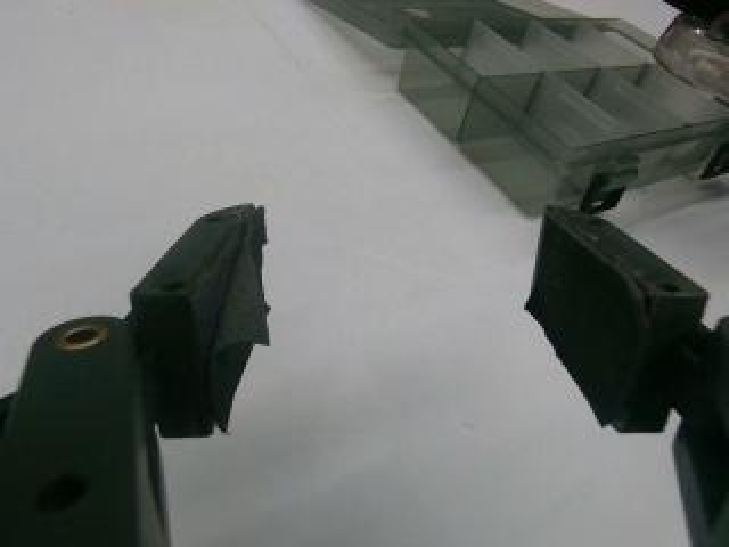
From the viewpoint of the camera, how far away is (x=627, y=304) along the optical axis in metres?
0.079

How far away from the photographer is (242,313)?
96 millimetres

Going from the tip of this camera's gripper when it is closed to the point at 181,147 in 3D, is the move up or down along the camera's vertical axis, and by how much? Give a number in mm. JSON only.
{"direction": "up", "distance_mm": 53}

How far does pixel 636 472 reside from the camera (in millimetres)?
160

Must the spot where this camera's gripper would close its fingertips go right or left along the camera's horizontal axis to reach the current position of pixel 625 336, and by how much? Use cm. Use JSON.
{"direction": "right", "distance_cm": 3.6}

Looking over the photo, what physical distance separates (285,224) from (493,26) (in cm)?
19.4

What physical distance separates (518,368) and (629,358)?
0.337 feet

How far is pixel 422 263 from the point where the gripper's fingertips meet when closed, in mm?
100

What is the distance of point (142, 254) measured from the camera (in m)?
0.180

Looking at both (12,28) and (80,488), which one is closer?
(80,488)

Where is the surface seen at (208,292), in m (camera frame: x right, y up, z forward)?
(-0.025, -0.003, 0.079)

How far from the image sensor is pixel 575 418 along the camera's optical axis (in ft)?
0.555

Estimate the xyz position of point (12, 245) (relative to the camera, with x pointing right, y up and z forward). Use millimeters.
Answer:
(-121, 10, 171)

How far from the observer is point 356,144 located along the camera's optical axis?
255 millimetres

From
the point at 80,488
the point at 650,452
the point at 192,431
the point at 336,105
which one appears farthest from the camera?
the point at 336,105

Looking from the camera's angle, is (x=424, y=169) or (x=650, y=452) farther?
(x=424, y=169)

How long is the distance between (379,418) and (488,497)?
0.130 feet

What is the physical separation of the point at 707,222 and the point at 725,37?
10.4cm

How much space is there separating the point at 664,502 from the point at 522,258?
10.6 cm

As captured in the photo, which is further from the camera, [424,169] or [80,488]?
[424,169]

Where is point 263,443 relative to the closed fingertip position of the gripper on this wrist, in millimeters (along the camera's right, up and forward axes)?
(-36, -53, 35)

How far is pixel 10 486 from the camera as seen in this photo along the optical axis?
50mm

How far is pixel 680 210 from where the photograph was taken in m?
0.276

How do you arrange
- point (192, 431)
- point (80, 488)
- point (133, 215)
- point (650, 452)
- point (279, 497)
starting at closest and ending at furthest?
point (80, 488) < point (192, 431) < point (279, 497) < point (650, 452) < point (133, 215)

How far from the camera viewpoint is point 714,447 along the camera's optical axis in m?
0.068

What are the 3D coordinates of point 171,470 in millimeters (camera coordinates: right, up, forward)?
(-52, -53, 133)

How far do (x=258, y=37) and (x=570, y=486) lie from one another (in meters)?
0.301
